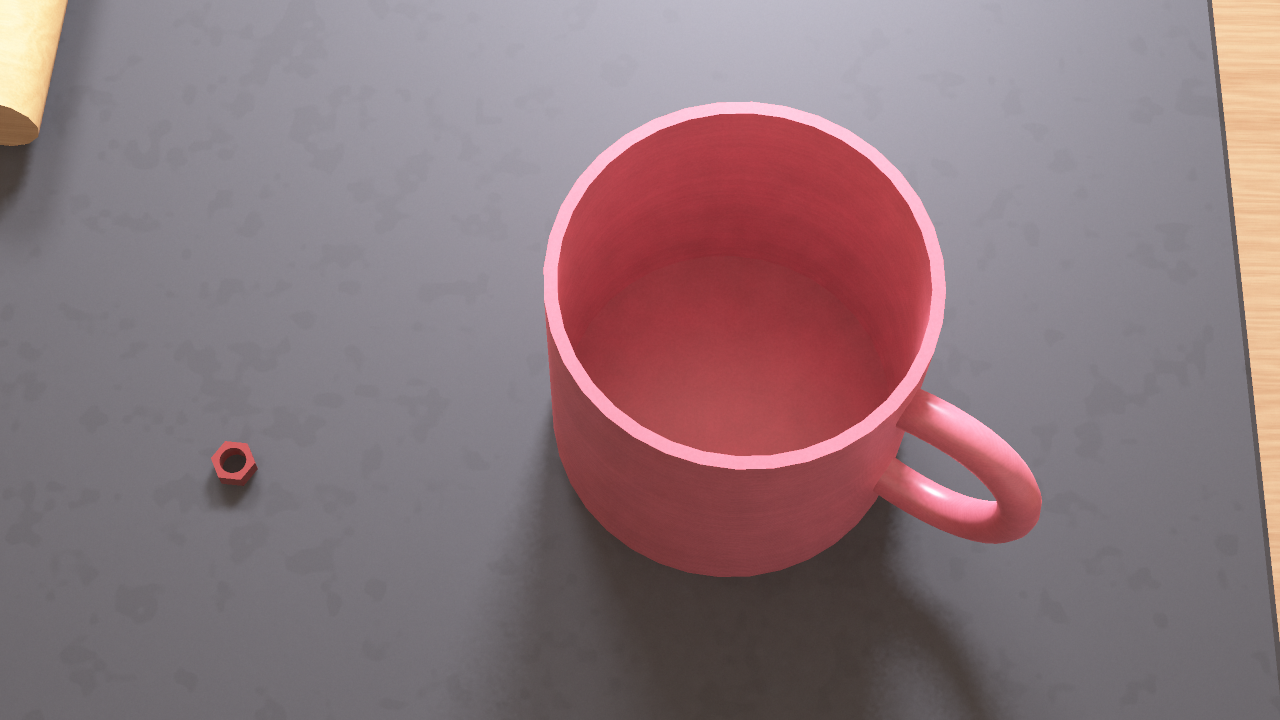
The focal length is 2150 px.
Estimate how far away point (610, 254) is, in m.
0.53
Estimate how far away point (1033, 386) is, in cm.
55.0
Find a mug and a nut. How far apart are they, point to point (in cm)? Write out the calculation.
Mug: pixel (755, 345), depth: about 54.9 cm
Nut: pixel (228, 452), depth: about 53.8 cm
Offset across the image: about 13.5 cm
Depth offset = 54.9 - 53.8 = 1.1 cm
Straight-line distance = sqrt(offset across the image^2 + depth offset^2) = sqrt(13.5^2 + 1.1^2) = 13.5 cm
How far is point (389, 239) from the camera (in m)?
0.56
